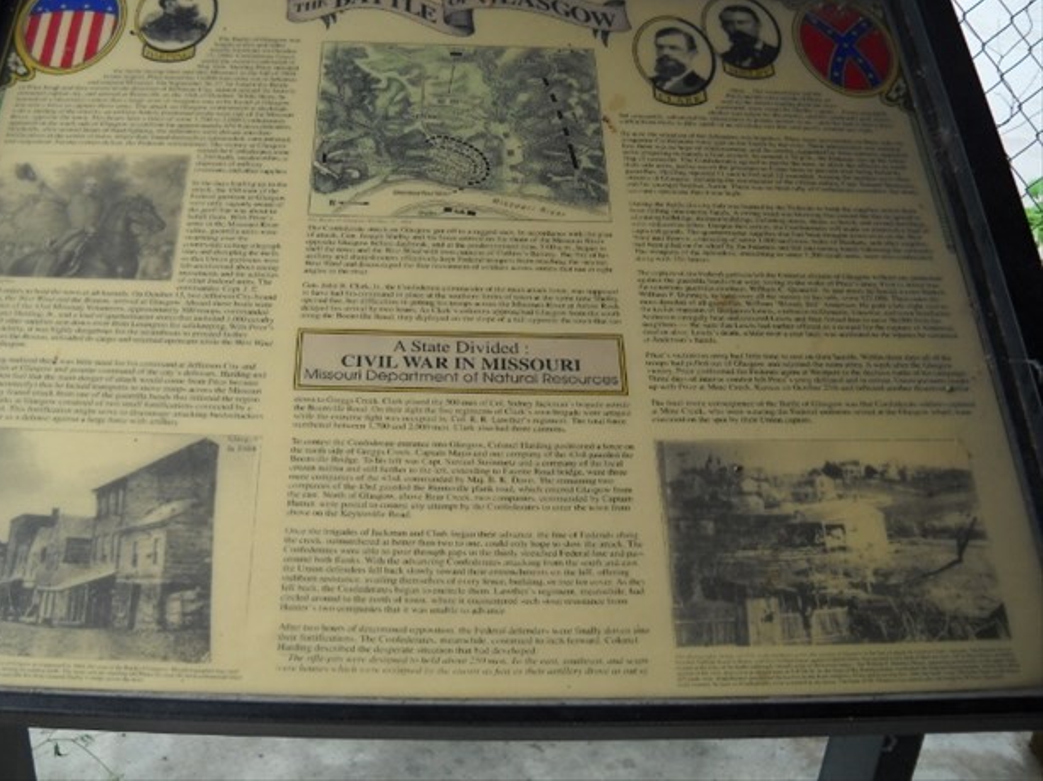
3D distance between the oval portrait of man at (673, 58) and the battle map illustration at (457, 134): 0.23 meters.
3D distance between the black and white photograph at (826, 544) and the red white and blue shield emblem at (70, 24): 0.86 meters.
longest extent of the black and white photograph at (826, 544): 0.27 meters.
true length of the battle map illustration at (457, 134): 0.27 meters.
the battle map illustration at (457, 134) z distance from camera: 1.61 meters.
the oval portrait of man at (673, 58) camera distance: 1.67 meters.
distance from camera to the red white and blue shield emblem at (70, 24): 1.67 meters.
